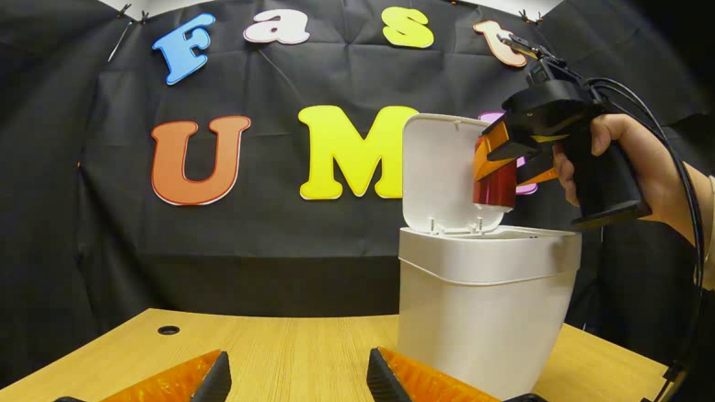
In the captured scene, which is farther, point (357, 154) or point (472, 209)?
point (357, 154)

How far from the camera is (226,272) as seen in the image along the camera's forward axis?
2.223ft

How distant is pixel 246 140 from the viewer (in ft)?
2.493

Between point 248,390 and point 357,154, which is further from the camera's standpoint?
point 357,154

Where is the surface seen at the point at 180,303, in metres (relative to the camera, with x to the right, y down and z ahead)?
(-0.478, 0.312, 0.652)

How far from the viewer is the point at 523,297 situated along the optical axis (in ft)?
0.792

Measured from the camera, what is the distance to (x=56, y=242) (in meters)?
0.481

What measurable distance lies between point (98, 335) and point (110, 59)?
1097 mm

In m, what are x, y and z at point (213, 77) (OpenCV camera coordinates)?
(-0.418, -0.453, 0.765)

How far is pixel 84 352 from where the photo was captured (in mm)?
284

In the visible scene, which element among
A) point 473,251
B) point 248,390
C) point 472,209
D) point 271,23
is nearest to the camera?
point 473,251

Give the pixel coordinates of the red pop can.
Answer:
(497, 189)

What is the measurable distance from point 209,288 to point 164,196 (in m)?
0.318

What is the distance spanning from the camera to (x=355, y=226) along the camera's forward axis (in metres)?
0.737

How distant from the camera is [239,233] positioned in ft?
2.295

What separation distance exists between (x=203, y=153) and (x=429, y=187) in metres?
0.623

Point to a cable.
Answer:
(694, 209)

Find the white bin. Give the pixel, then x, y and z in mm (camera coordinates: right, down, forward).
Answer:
(482,318), at (121, 117, 235)

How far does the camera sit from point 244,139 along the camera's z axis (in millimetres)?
760

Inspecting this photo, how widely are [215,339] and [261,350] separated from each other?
110 millimetres
